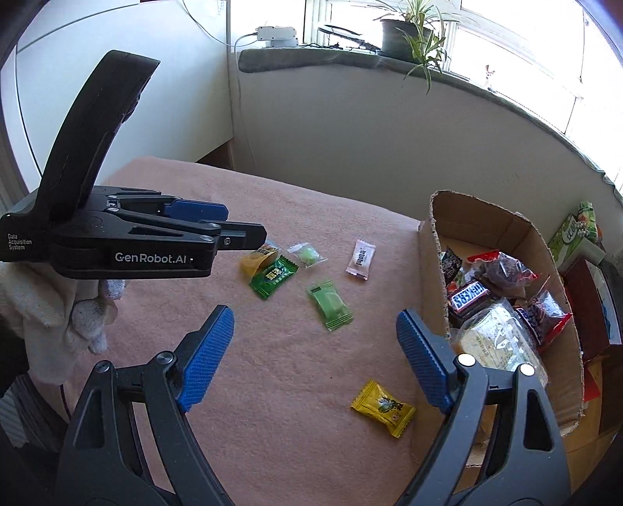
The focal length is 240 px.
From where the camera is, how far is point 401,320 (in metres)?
0.109

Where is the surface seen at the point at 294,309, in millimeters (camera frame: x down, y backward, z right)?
(56, -207, -16)

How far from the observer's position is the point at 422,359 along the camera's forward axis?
82mm

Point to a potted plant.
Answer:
(405, 30)

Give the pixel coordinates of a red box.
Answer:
[592, 304]

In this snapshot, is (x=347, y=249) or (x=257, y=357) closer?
(x=257, y=357)

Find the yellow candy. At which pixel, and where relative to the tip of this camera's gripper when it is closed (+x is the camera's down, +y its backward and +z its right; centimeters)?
(384, 408), offset (8.2, -1.2, 5.1)

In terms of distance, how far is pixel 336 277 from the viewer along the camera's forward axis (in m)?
0.231

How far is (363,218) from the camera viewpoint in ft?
0.951

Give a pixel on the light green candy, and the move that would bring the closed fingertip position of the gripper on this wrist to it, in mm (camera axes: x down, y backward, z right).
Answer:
(330, 306), offset (16, -74, 14)

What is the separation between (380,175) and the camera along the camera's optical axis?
666mm

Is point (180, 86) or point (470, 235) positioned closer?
point (470, 235)

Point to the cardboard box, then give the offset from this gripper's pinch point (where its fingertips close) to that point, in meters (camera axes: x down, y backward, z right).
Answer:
(432, 280), offset (-0.007, -0.052, 0.098)

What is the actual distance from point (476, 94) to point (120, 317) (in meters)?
0.769

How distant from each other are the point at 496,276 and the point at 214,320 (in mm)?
247

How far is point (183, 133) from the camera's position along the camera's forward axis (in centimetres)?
54.9

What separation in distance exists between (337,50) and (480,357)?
67.4cm

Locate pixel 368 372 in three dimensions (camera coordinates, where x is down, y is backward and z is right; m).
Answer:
(0.101, -0.169, 0.044)

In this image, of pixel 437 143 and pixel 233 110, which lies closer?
pixel 437 143

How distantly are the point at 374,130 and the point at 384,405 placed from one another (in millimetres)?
620

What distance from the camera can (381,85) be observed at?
1.596 ft

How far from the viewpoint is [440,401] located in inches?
2.39
